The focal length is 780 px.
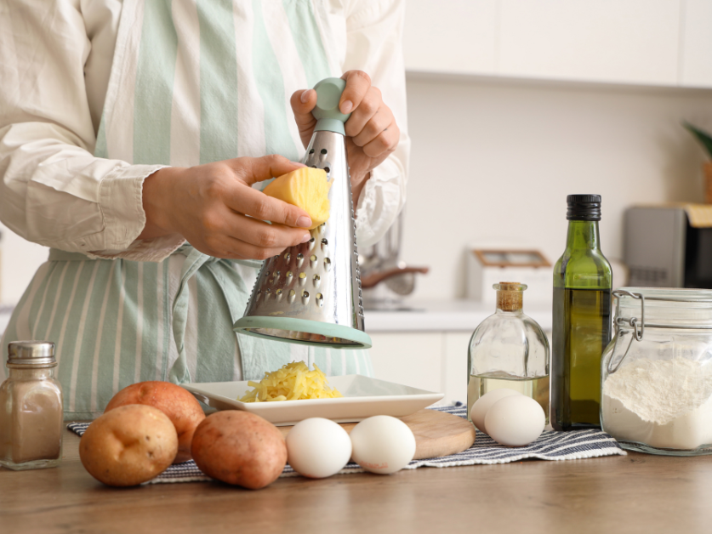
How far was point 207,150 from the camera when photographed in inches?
37.0

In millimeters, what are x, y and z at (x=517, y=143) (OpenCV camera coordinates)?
(540, -413, 2587)

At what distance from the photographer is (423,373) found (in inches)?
78.7

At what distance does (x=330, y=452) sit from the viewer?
0.58 metres

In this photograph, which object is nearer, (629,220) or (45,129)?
(45,129)

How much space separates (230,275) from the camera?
96 centimetres

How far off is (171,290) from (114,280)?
2.7 inches

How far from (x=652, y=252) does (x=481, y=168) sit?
0.62m

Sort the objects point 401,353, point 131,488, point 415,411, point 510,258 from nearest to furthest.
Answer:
point 131,488 → point 415,411 → point 401,353 → point 510,258

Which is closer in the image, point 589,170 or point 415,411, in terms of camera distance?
point 415,411

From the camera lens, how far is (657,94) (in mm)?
2647

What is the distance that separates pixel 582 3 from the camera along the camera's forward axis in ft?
7.38

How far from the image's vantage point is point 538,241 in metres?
2.60

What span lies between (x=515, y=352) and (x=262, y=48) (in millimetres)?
507

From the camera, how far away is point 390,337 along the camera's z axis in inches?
78.0

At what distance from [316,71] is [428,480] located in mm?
605

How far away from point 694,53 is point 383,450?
7.14 ft

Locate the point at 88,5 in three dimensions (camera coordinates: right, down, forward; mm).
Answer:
(-320, -313, 934)

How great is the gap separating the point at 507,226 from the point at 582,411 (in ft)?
6.09

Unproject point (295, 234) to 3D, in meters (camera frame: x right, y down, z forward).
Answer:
(-0.05, -0.03, 0.68)

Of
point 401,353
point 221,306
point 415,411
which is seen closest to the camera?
point 415,411

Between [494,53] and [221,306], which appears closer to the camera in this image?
[221,306]

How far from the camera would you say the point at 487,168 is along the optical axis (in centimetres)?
257
